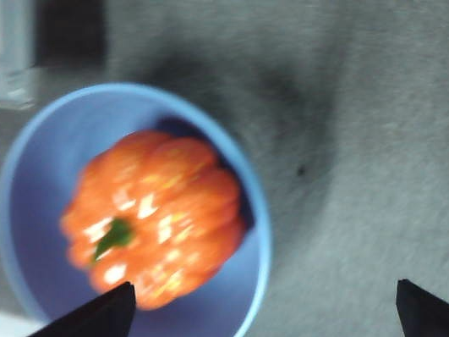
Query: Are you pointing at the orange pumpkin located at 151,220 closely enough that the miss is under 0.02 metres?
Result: No.
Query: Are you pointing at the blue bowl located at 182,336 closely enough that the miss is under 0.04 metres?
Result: No.
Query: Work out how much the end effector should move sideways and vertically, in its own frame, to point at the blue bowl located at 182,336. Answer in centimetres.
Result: Left 4 centimetres / down 6 centimetres.
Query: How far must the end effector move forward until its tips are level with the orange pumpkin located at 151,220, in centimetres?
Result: 5 centimetres.
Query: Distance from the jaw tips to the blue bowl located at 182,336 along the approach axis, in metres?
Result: 0.05 metres.
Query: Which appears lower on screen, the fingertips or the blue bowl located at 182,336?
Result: The blue bowl located at 182,336.
